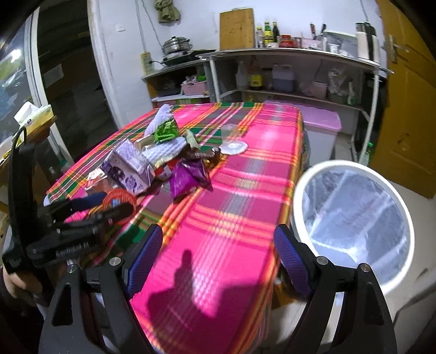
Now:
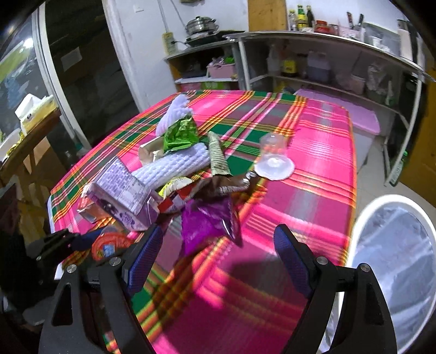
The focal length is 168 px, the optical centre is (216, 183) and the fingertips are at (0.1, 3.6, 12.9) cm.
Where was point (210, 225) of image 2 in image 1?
[190, 175]
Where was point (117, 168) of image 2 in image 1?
[128, 144]
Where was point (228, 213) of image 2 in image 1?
[202, 168]
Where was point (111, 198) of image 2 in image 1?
[123, 163]
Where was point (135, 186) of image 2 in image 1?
[140, 156]
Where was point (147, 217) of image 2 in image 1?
[147, 177]
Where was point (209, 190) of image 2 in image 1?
[188, 152]
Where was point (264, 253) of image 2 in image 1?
[228, 193]
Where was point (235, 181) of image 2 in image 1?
[204, 152]
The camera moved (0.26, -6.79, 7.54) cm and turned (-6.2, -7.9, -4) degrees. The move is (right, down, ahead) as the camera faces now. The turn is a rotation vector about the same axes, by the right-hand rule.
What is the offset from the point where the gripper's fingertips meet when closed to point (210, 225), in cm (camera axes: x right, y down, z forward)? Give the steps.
Same point in image 1: (190, 175)
Lens distortion: small
With the camera's turn undone = (190, 175) rotated by (6.2, 7.9, 4) degrees = (214, 156)
Shift in y = 156 - 225 = -69 px
Pixels from centre = 156 - 183 = -27 px
Depth = (focal length · move down - pixels from centre · move ahead) / shift = (168 · (-6.79) - (-27) · 7.54) / (-69) = (-1140.72 - (-203.58)) / (-69) = -937.14 / (-69) = 13.6 cm
Right of the camera = (x - centre x) · depth / focal length = (210 - 216) · 13.6 / 168 = -0.5 cm
Down from the camera = (y - centre y) · depth / focal length = (225 - 183) · 13.6 / 168 = 3.4 cm
Offset = (right, down, depth) - fingertips = (-0.5, 3.4, 13.6) - (0.1, 3.6, 12.9) = (-0.6, -0.2, 0.7) cm
Between the fingers? maybe
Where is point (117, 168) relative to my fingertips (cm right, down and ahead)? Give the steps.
Same point in image 1: (128, 144)
Lens distortion: too large to triangulate
Depth ≈ 12.9 cm
Right of the camera ≈ -8.8 cm
Down from the camera ≈ -1.3 cm
Offset = (right, down, depth) - fingertips = (-8.8, -1.3, 12.9) - (0.1, 3.6, 12.9) = (-8.9, -4.9, 0.0) cm
Between the fingers? no
